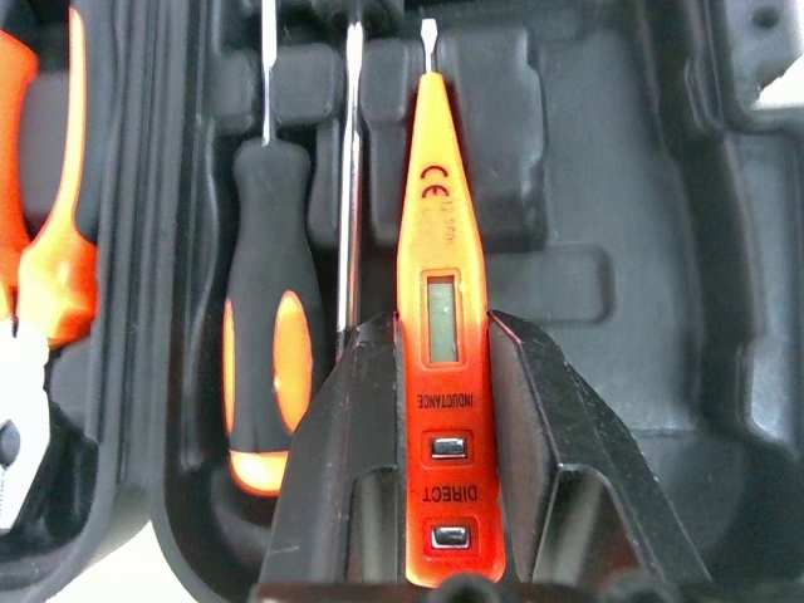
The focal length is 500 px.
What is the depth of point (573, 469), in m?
0.06
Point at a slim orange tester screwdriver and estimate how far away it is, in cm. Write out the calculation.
Pixel: (440, 339)
Endpoints: (397, 303), (486, 300)
Apparent span = sqrt((486 - 397)^2 + (303 - 300)^2) = 89 px
Physical span: about 1.7 cm
Depth = focal length * physical span / apparent span = 500 * 1.7 / 89 = 9.6 cm
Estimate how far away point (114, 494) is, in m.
0.11
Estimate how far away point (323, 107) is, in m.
0.12
